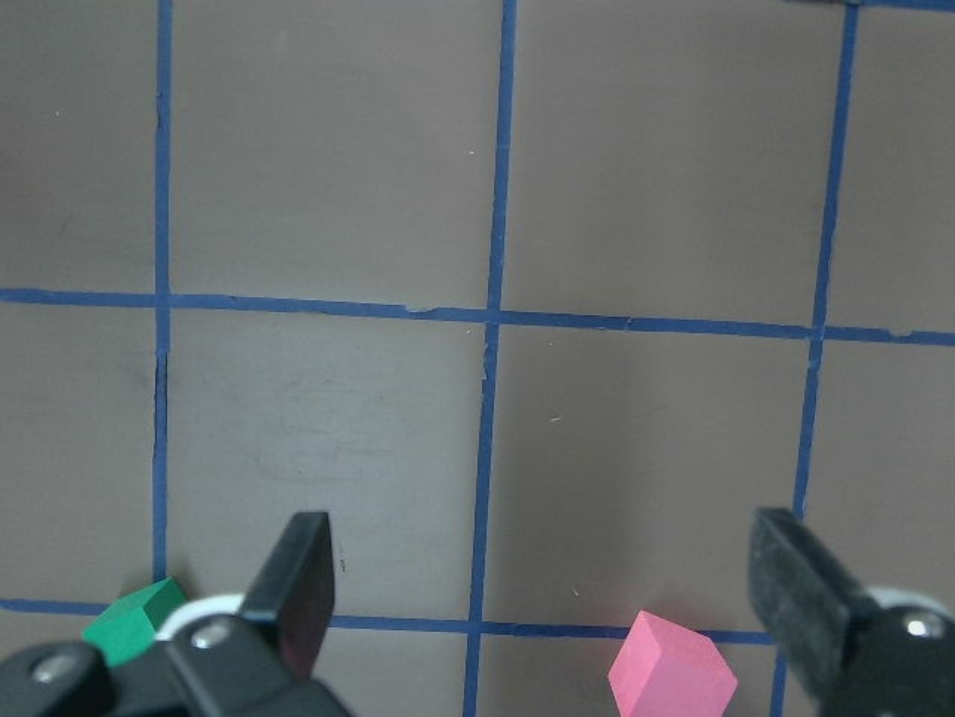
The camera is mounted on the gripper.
If the box drawn around the pink cube at (667, 672) is expanded until it covers the green cube at (127, 626) too, which vertical edge of the box stays where it was, the right or left one?
A: left
B: right
B

Keeping the pink cube at (667, 672) visible while masking the green cube at (127, 626), from which side of the image should a card slide in: left or right?
A: left
B: right
A

